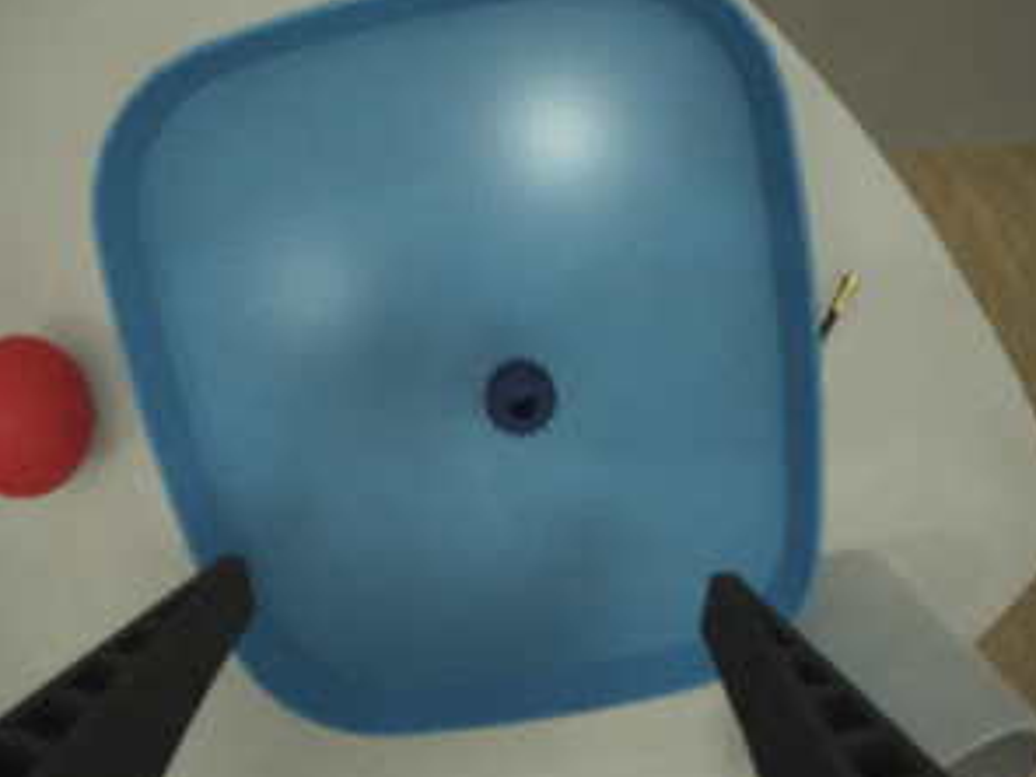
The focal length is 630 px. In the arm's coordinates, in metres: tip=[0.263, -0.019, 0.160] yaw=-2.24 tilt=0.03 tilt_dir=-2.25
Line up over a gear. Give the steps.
Gear: at (519, 407)
Going straight down, the gripper lands at: (484, 424)
Error right in the picture ~ 0.011 m
Error up in the picture ~ 0.007 m
Picture right, in the arm's axes = (cos(yaw), sin(yaw)) = (cos(-2.24), sin(-2.24)) = (-0.620, -0.784)
Picture up, in the arm's axes = (-sin(yaw), cos(yaw)) = (0.784, -0.620)
Move = error right * picture right + error up * picture up = 0.011 * (-0.620, -0.784) + 0.007 * (0.784, -0.620) = (-0.001, -0.013) m
New position = tip + move = (0.263, -0.019) + (-0.001, -0.013) = (0.262, -0.032) m
Distance to move = sqrt((-0.001)**2 + (-0.013)**2) = 0.013 m
Already lined up (within 0.02 m)? 0.013 < 0.02, so yes
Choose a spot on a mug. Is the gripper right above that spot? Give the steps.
Mug: at (925, 677)
Going straight down, the gripper lands at: (484, 424)
Error right in the picture ~ 0.133 m
Error up in the picture ~ -0.054 m
Picture right, in the arm's axes = (cos(yaw), sin(yaw)) = (cos(-2.24), sin(-2.24)) = (-0.620, -0.784)
Picture up, in the arm's axes = (-sin(yaw), cos(yaw)) = (0.784, -0.620)
Move = error right * picture right + error up * picture up = 0.133 * (-0.620, -0.784) + (-0.054) * (0.784, -0.620) = (-0.125, -0.071) m
New position = tip + move = (0.263, -0.019) + (-0.125, -0.071) = (0.138, -0.090) m
Distance to move = sqrt((-0.125)**2 + (-0.071)**2) = 0.144 m
Lined up (within 0.02 m)? 0.144 >= 0.02, so no
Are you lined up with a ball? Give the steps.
Ball: at (22, 418)
Going straight down, the gripper lands at: (484, 424)
Error right in the picture ~ -0.140 m
Error up in the picture ~ 0.011 m
Picture right, in the arm's axes = (cos(yaw), sin(yaw)) = (cos(-2.24), sin(-2.24)) = (-0.620, -0.784)
Picture up, in the arm's axes = (-sin(yaw), cos(yaw)) = (0.784, -0.620)
Move = error right * picture right + error up * picture up = -0.140 * (-0.620, -0.784) + 0.011 * (0.784, -0.620) = (0.095, 0.103) m
New position = tip + move = (0.263, -0.019) + (0.095, 0.103) = (0.358, 0.084) m
Distance to move = sqrt(0.095**2 + 0.103**2) = 0.140 m
Lined up (within 0.02 m)? 0.140 >= 0.02, so no
